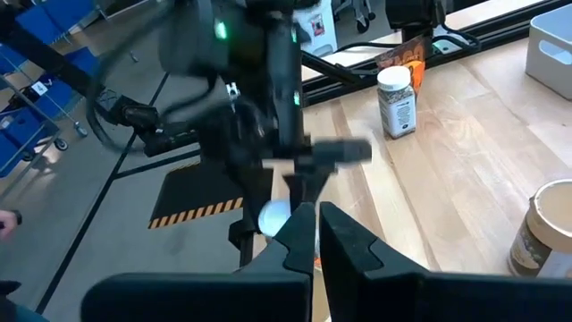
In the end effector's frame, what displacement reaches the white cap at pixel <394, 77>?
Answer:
140mm right, then 25mm up, then 330mm forward.
